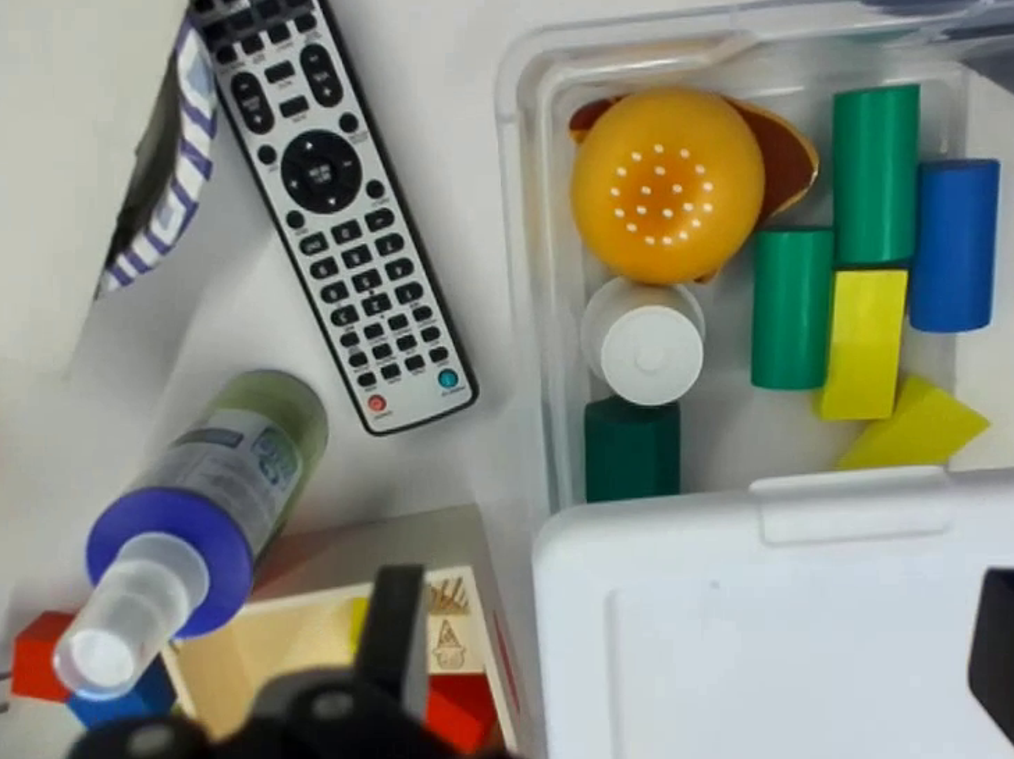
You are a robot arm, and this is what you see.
- Which horizontal direction in the image must a gripper holding the remote go to deliver it to the blue cylinder at pixel <959, 182>, right or left?
Options: left | right
- right
- If the blue cylinder at pixel <959, 182> were shoved to the right across the picture, would it head toward the middle or the edge?
Options: the edge | the middle
- the edge
- Suppose another picture is butted against this photo's right edge. Is the remote nearer that shared border than the opposite edge?
Options: no | yes
- no
